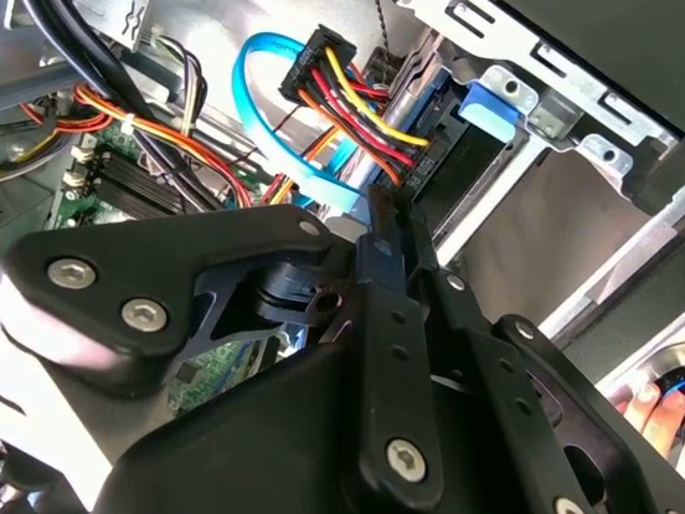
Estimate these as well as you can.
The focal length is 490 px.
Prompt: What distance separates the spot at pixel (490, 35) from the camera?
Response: 119 millimeters

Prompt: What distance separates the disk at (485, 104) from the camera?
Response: 134 millimeters

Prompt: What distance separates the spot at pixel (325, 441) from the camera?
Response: 71 millimeters

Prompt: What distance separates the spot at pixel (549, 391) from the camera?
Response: 108 millimeters

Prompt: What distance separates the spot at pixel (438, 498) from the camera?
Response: 63 millimeters

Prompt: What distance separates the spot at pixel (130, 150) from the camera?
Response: 315 millimeters

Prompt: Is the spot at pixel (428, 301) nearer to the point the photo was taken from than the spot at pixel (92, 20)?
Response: Yes

